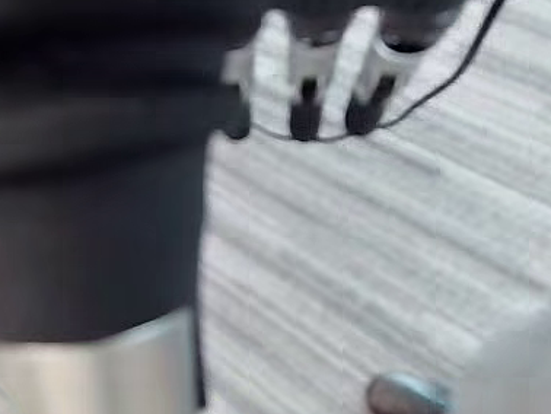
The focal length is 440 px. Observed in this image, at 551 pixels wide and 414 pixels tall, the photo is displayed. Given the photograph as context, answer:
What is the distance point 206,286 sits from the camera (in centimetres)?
65.5

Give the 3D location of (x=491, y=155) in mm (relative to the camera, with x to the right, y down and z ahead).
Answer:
(289, -69, 622)

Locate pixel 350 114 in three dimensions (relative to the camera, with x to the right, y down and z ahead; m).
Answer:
(0.029, -0.037, 0.181)

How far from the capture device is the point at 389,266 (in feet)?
1.98

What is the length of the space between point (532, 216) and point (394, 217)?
16.5 centimetres

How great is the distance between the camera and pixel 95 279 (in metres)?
0.05

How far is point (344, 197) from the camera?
0.65m

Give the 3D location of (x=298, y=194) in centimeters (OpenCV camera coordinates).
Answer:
(3.3, -1.9, 66.9)

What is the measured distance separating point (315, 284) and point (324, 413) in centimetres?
16.7

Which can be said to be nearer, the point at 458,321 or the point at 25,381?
the point at 25,381

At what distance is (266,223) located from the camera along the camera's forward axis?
2.181 feet

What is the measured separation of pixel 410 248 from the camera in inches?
23.82

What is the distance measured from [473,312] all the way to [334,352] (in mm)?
178

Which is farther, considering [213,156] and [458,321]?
[213,156]

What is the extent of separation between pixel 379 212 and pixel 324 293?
139mm

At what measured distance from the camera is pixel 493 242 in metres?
0.58

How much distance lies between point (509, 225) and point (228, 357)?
411 mm

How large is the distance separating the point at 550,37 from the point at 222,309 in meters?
0.60

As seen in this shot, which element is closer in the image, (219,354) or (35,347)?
(35,347)

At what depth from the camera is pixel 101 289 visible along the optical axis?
0.180ft

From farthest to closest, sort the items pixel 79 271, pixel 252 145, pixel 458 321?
1. pixel 252 145
2. pixel 458 321
3. pixel 79 271

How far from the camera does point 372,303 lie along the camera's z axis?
0.59 meters

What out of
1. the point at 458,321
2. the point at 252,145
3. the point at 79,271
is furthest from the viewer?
the point at 252,145
